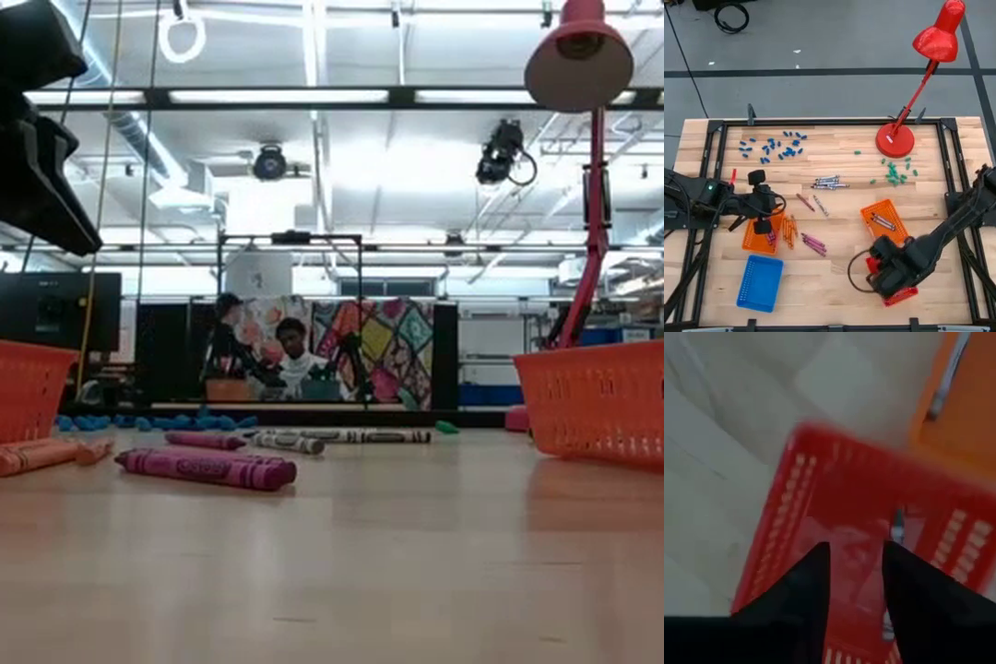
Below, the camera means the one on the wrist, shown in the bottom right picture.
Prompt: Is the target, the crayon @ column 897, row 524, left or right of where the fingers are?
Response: Right.

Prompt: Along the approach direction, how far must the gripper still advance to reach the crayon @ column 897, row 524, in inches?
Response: About 2.9 in.

